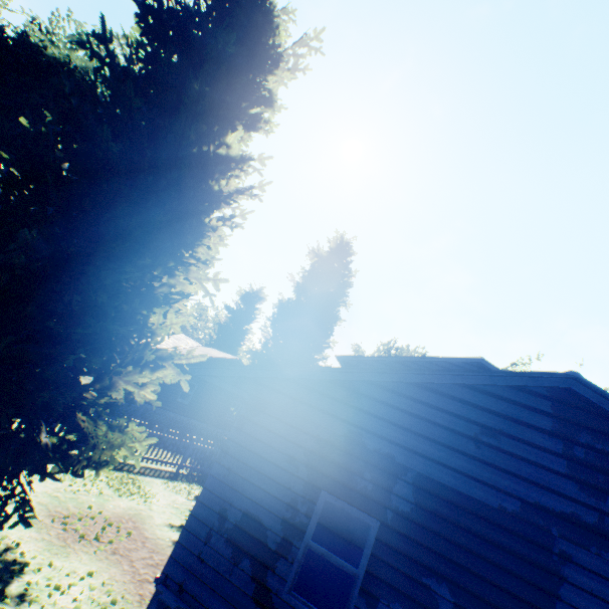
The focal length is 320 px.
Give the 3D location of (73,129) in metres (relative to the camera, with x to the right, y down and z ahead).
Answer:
(-4.84, -3.68, 6.85)

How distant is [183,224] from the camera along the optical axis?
773cm

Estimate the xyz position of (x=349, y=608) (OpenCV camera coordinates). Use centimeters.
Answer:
(67, 451, 476)

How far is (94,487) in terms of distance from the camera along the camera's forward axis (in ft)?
33.2

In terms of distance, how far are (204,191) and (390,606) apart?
800 centimetres

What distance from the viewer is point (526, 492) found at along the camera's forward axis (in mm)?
4816

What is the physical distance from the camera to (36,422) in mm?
5931

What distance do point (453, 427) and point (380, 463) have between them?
140 cm

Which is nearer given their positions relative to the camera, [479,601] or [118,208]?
[479,601]

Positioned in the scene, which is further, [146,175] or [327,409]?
[146,175]

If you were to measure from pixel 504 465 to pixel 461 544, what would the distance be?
1.34 metres

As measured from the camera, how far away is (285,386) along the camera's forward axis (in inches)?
257

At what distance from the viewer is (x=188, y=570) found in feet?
18.2

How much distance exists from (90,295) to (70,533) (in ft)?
19.1

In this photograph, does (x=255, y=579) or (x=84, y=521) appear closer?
(x=255, y=579)

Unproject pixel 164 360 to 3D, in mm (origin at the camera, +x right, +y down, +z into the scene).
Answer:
(-3167, 1268, 7353)

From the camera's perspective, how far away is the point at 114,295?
6.42 meters

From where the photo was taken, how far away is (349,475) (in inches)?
218

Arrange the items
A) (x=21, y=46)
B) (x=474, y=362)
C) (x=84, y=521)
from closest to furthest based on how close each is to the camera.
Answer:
(x=84, y=521) < (x=474, y=362) < (x=21, y=46)

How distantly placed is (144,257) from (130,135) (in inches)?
121

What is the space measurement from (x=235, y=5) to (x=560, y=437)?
12916mm

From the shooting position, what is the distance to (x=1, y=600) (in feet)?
17.1

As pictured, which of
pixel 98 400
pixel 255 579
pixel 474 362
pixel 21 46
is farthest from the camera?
pixel 21 46
